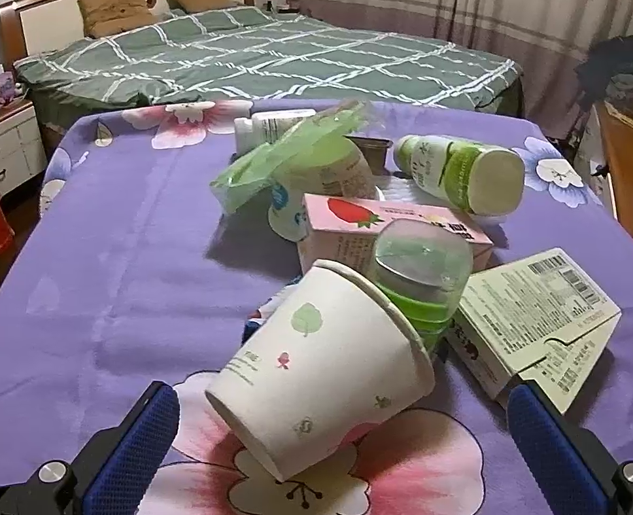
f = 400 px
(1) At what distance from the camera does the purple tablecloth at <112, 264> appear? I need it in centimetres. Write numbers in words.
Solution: twenty-eight centimetres
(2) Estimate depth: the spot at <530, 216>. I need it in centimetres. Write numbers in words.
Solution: thirty-six centimetres
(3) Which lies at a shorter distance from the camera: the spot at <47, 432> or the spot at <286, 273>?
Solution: the spot at <47, 432>
